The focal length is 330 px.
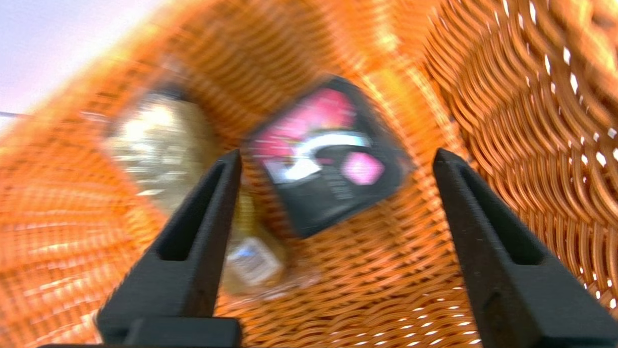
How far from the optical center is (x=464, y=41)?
141mm

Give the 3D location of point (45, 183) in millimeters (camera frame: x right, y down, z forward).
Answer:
(-146, 5, 179)

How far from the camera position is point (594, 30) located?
9.3 cm

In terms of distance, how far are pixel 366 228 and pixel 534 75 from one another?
108 millimetres

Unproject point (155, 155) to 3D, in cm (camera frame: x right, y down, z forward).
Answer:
(-7.0, -0.8, 14.8)

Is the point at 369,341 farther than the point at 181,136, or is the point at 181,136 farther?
the point at 369,341

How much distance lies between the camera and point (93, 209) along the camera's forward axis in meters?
0.214

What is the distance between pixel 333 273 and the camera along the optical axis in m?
0.192

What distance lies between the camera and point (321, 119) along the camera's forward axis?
110mm

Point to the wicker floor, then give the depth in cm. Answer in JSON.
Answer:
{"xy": [364, 295], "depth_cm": 18.8}

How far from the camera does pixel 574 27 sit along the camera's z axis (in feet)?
0.318

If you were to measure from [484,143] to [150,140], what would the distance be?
0.158 metres

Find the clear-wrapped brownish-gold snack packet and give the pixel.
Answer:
(159, 147)

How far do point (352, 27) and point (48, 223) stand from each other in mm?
212

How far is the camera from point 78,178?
0.188 m

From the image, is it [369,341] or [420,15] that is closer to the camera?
[420,15]

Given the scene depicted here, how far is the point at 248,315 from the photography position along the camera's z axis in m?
0.206

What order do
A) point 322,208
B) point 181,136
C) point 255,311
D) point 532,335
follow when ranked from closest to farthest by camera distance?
point 532,335 < point 322,208 < point 181,136 < point 255,311
